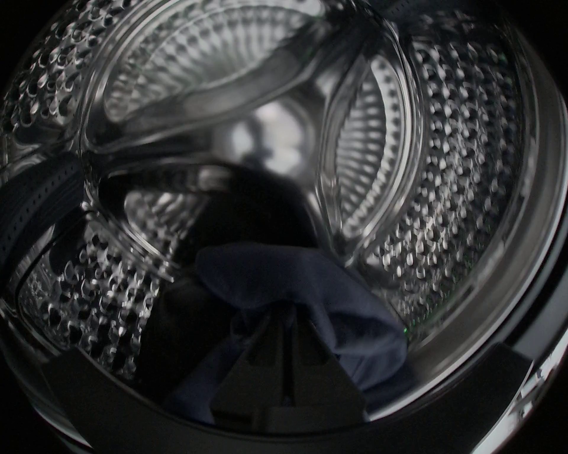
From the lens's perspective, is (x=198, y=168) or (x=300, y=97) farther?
(x=198, y=168)

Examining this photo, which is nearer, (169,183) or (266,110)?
(266,110)

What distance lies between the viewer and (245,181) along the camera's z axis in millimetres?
152

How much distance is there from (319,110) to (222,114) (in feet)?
0.29

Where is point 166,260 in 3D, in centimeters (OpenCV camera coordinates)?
(-18.8, 5.6, 20.8)

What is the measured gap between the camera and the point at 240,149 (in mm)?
131

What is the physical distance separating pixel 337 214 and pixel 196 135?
0.20 meters

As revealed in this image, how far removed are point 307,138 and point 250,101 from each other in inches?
2.46

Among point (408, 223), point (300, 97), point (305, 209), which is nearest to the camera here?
point (300, 97)

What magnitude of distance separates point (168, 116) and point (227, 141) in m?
0.07

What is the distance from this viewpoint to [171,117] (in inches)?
4.10

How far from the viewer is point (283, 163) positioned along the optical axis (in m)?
0.15

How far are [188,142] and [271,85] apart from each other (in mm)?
91

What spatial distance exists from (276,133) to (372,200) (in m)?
0.21

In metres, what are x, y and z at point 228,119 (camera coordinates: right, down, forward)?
(-0.048, -0.094, 0.114)

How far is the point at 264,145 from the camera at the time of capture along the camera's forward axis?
13.3 centimetres

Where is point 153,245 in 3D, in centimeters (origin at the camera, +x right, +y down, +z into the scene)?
(-19.9, 2.9, 19.1)

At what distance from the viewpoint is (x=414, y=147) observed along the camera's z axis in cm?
19.4

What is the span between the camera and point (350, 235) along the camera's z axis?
26.8 cm

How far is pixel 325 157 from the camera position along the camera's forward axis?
0.15 meters

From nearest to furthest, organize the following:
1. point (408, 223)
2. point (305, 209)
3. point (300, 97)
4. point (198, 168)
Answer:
point (300, 97)
point (198, 168)
point (305, 209)
point (408, 223)

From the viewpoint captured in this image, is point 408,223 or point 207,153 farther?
point 408,223

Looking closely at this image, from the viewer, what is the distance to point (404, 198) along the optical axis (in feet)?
0.75
